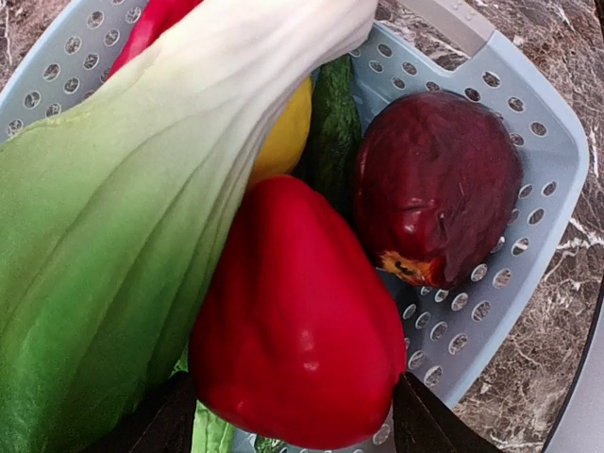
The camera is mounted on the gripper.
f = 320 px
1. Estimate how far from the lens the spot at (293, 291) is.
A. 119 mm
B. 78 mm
B
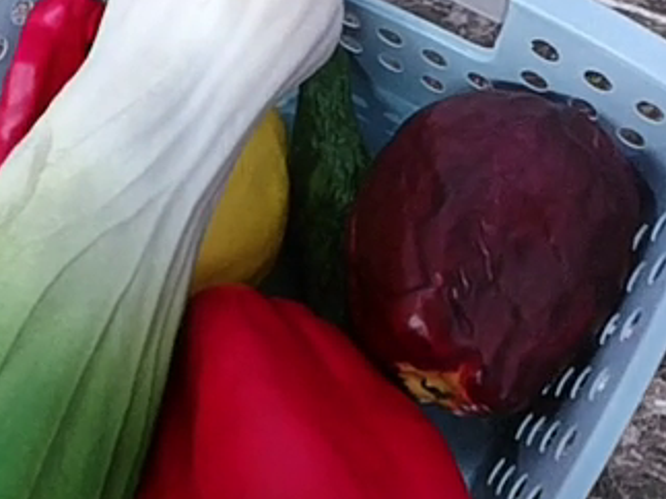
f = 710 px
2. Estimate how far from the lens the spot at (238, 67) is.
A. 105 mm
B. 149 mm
B
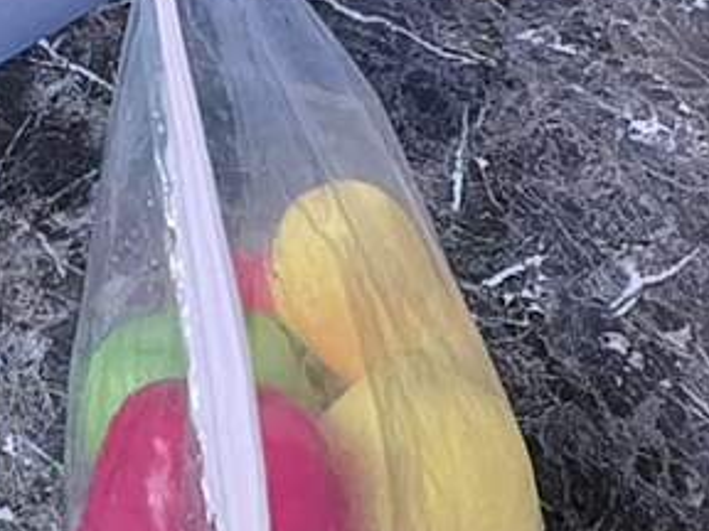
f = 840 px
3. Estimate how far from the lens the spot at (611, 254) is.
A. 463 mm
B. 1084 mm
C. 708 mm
A
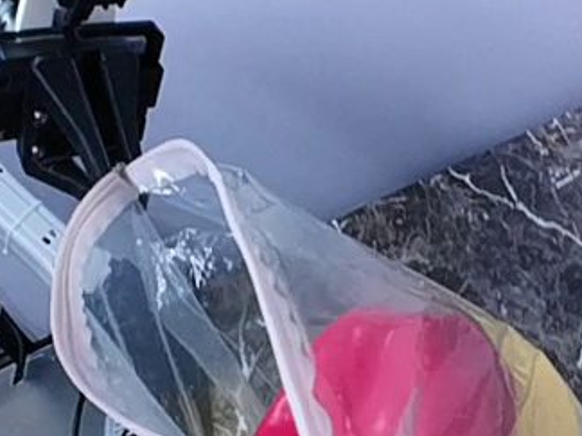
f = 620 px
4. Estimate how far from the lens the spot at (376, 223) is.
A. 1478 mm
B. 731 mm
B
